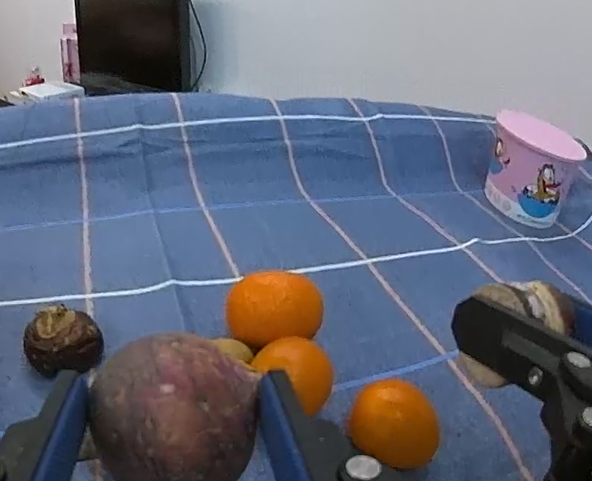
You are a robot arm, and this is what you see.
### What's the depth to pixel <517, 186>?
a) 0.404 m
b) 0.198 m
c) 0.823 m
a

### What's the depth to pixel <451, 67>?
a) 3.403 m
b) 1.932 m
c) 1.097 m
c

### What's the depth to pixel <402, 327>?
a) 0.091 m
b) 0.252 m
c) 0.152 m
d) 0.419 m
b

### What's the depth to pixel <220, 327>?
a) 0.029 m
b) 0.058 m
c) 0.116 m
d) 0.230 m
d

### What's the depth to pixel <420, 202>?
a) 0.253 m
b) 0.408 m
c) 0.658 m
b

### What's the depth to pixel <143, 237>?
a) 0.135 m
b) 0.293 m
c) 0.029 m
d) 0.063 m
b

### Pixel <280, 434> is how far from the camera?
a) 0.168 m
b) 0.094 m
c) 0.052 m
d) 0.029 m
b

